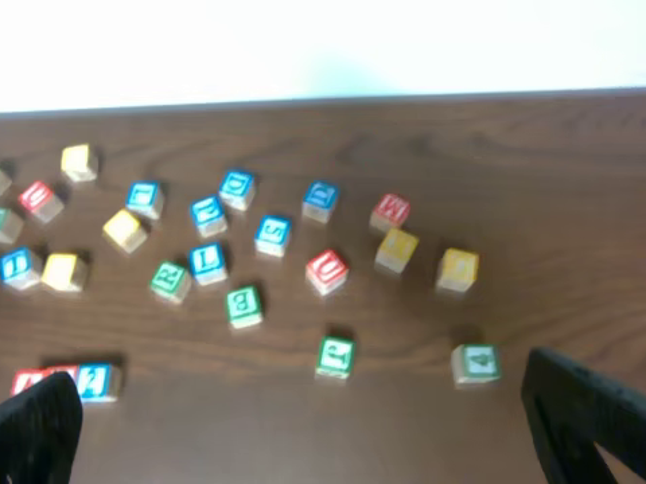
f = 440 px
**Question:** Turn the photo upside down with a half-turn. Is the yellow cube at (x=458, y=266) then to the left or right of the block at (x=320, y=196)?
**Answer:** left

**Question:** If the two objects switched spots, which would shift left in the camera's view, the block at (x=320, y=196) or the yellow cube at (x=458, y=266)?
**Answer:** the yellow cube

